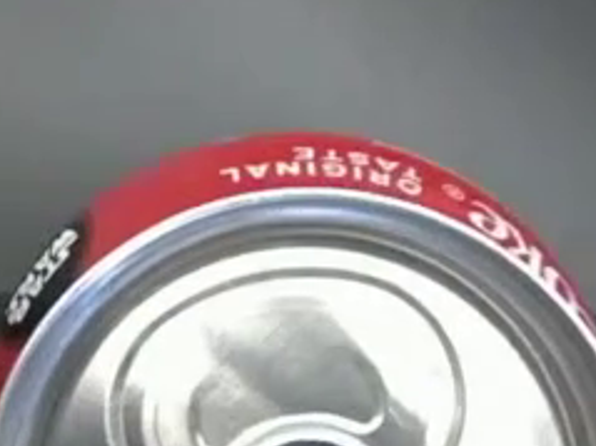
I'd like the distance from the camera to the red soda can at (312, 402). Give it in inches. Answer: Maybe 2.2 in.
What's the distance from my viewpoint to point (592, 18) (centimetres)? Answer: It's about 18.0 cm away.
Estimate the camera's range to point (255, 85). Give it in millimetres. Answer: About 177 mm.
